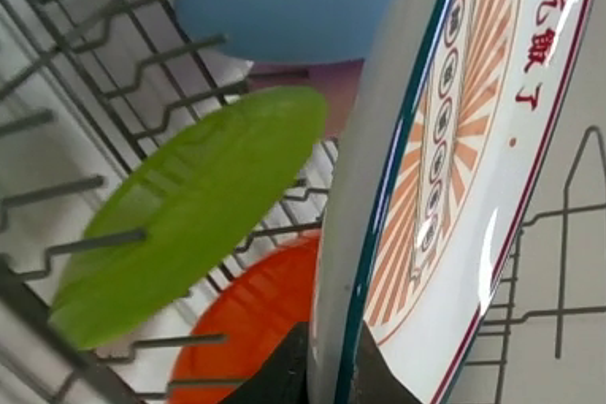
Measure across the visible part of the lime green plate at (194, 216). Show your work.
Actual span ≈ 14.1 cm
Edge pixels: (56, 328), (314, 91)
Apparent span = √((314 − 56)² + (328 − 91)²) = 350 px
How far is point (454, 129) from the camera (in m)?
0.181
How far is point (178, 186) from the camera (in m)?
0.242
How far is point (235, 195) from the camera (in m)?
0.229
